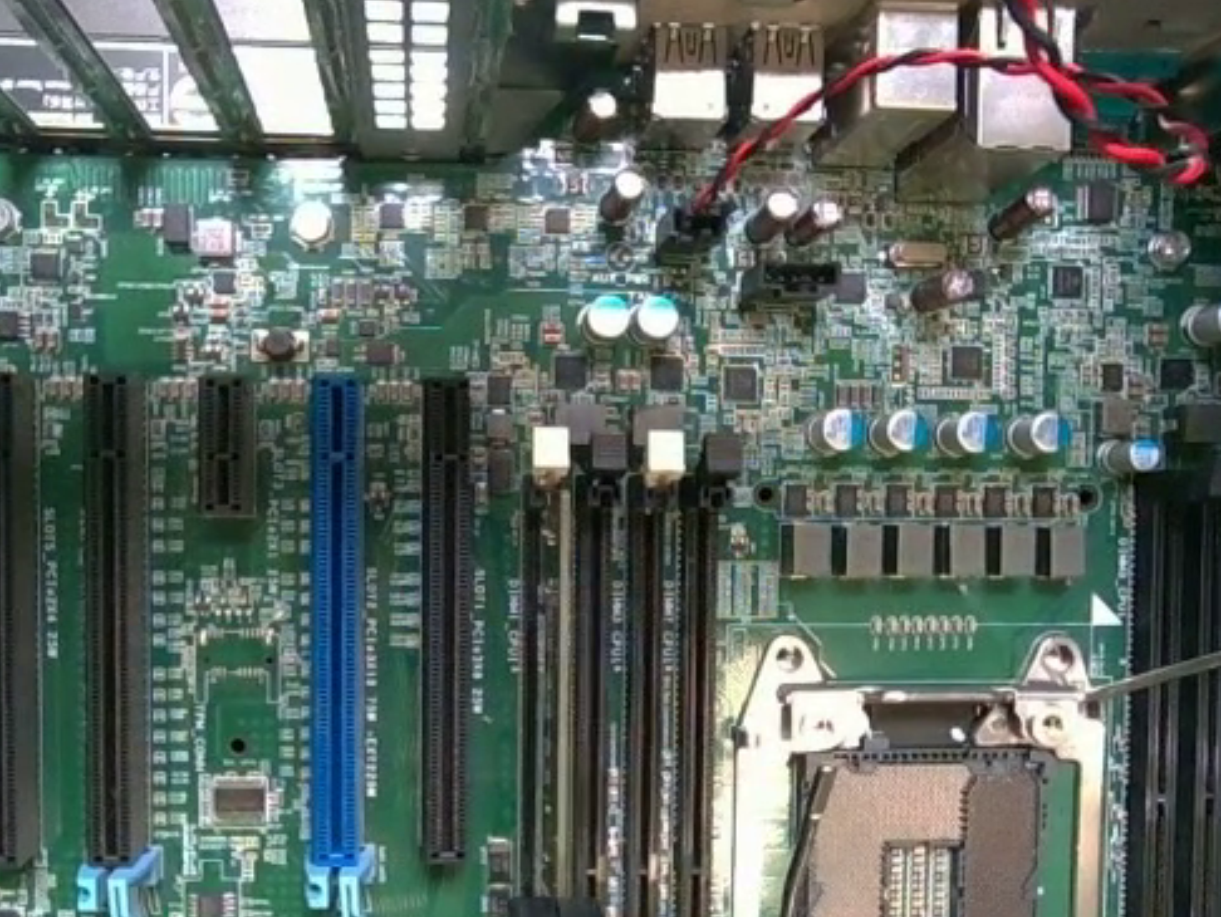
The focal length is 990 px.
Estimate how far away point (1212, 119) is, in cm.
18.5
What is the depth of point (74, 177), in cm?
18.6
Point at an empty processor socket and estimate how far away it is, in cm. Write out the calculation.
Pixel: (925, 885)
Edge pixels: (805, 890), (1037, 894)
Size in pixels = √((1037 − 805)² + (894 − 890)²) = 232 px
Real size ≈ 4.9 cm
Depth = focal length × real size / size in pixels = 990 × 4.9 / 232 = 20.9 cm
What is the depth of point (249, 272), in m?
0.189
